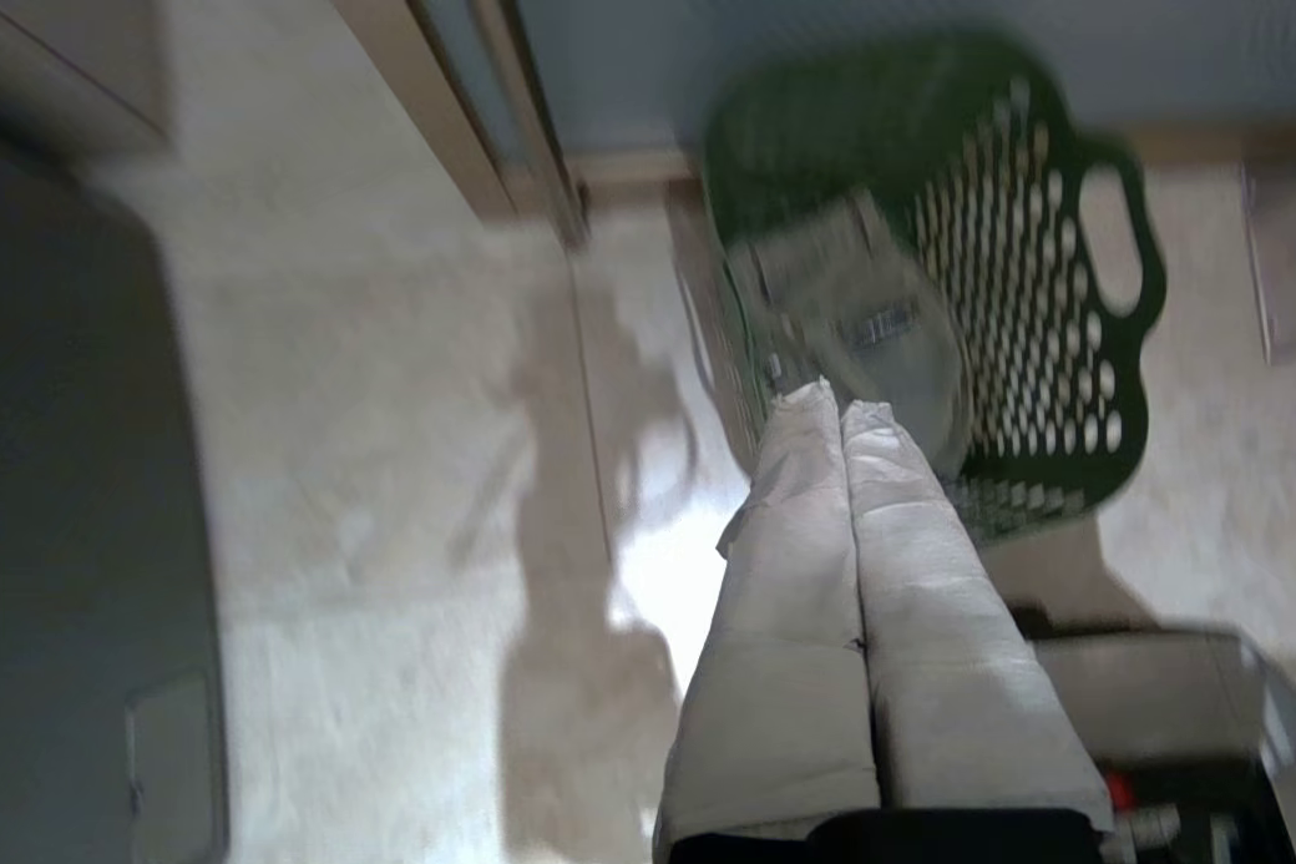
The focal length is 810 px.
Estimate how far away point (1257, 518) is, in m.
0.920
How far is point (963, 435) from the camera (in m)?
0.808
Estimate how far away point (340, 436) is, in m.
0.821
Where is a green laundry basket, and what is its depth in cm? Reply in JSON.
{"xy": [920, 120], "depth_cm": 70.0}
